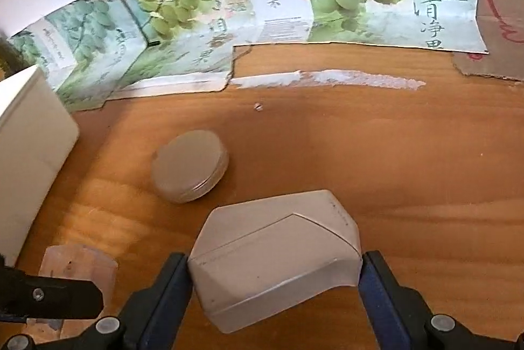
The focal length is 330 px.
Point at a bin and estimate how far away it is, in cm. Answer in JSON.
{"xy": [2, 178], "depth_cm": 20.8}
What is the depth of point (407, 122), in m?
0.20
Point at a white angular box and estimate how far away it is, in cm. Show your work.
Location: (277, 249)
Endpoints: (193, 281), (354, 221)
Size in pixels = sqrt((354 - 193)^2 + (281 - 221)^2) = 172 px
Physical size ≈ 5.8 cm
Depth = focal length * physical size / size in pixels = 330 * 5.8 / 172 = 11.1 cm
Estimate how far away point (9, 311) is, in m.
0.09
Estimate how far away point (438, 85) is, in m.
0.21
